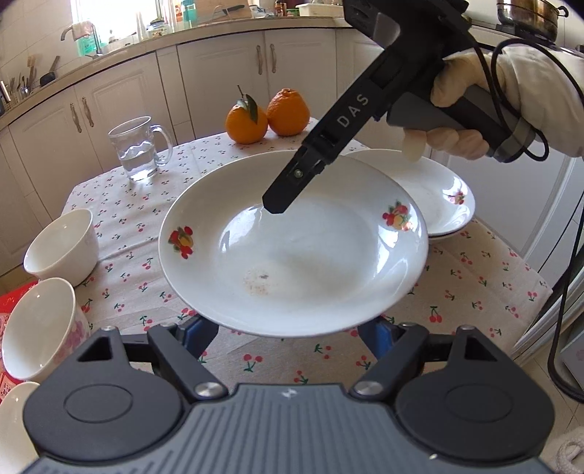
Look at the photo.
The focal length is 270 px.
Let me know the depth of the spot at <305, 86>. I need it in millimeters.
Estimated at 1158 mm.
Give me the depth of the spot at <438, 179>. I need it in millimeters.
It's 308 mm away.
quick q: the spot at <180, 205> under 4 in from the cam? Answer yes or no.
no
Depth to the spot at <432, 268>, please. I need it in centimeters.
It's roughly 23.7 cm from the lens.
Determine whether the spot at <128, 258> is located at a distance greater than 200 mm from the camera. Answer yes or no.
yes
